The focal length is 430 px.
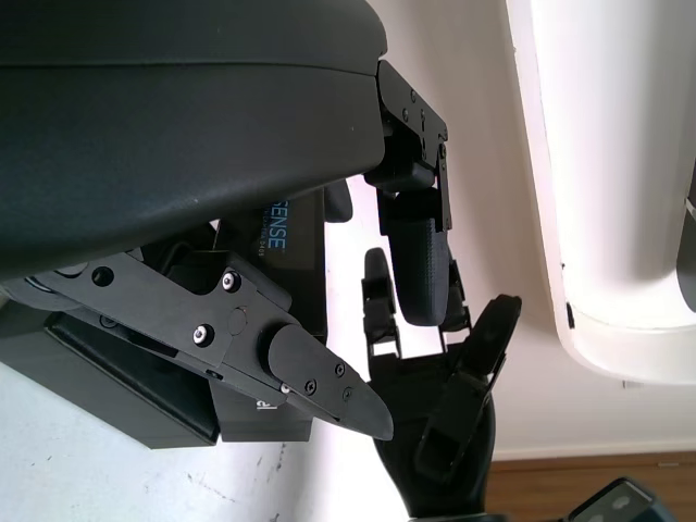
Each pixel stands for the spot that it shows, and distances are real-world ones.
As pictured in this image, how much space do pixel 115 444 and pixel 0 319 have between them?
83mm

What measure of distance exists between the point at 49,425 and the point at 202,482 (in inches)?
3.80

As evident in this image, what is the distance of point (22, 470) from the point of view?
153mm

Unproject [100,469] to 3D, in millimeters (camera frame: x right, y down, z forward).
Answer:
(-106, 90, 180)

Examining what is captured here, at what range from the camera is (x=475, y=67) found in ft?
1.796

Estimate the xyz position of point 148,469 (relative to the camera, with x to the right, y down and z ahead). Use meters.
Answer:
(-0.096, 0.101, 0.202)

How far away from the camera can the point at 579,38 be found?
1.727ft

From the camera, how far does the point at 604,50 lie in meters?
0.534

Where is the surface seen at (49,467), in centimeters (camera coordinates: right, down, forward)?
(-11.4, 8.0, 16.1)

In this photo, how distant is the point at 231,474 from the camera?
253 millimetres

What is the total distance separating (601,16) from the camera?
0.509 meters

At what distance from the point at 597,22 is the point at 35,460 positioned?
25.88 inches

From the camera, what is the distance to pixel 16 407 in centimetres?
15.5

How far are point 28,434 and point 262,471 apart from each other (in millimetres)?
158

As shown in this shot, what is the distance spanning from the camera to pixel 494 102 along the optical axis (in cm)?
57.6

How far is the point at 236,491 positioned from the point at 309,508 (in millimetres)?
94

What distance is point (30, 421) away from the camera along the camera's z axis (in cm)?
15.8

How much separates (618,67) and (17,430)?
2.251ft
